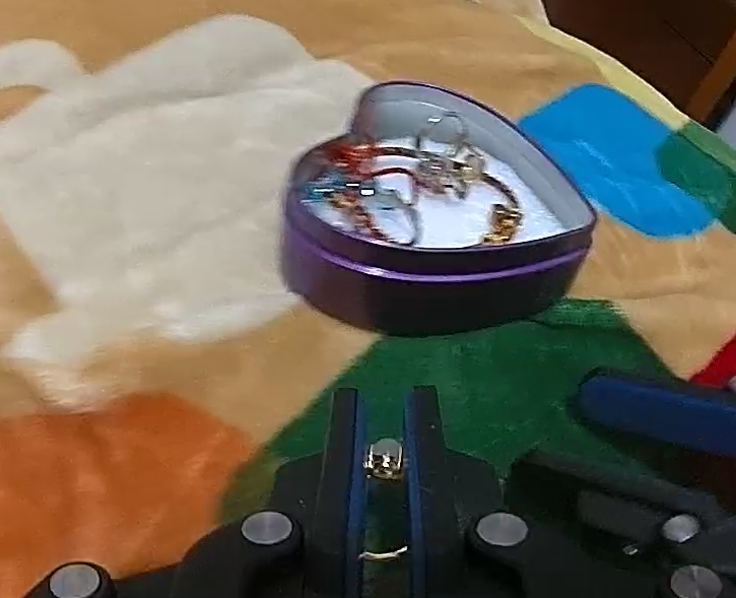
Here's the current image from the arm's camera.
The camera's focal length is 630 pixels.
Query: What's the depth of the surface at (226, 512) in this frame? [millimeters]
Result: 149 mm
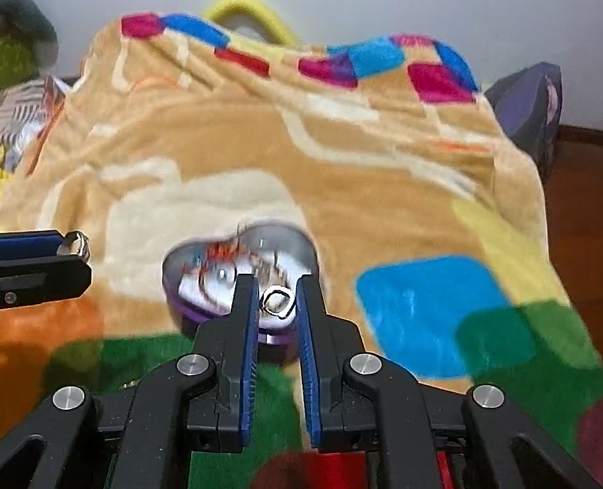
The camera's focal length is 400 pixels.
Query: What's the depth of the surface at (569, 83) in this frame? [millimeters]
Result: 1296 mm
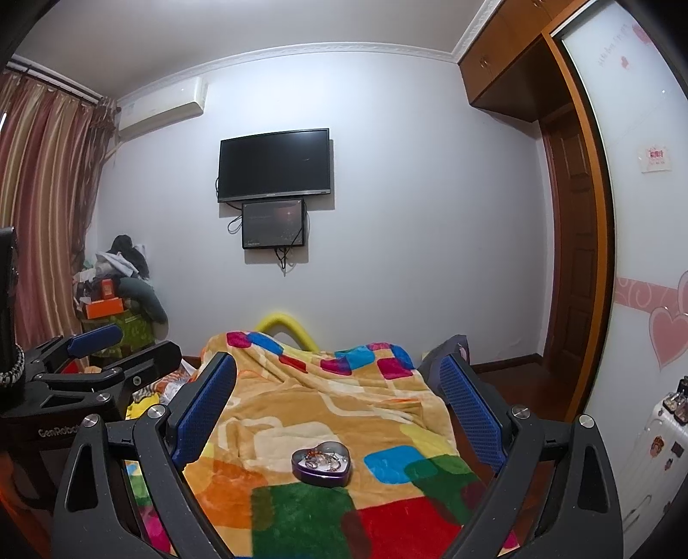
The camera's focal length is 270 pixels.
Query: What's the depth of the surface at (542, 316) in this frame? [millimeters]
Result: 1709 mm
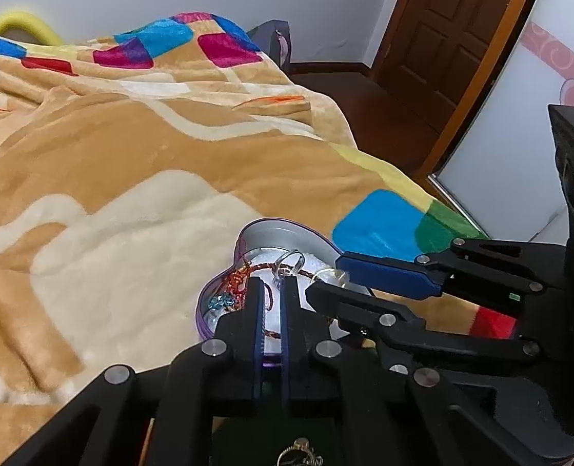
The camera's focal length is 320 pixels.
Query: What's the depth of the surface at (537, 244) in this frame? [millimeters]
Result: 134 mm
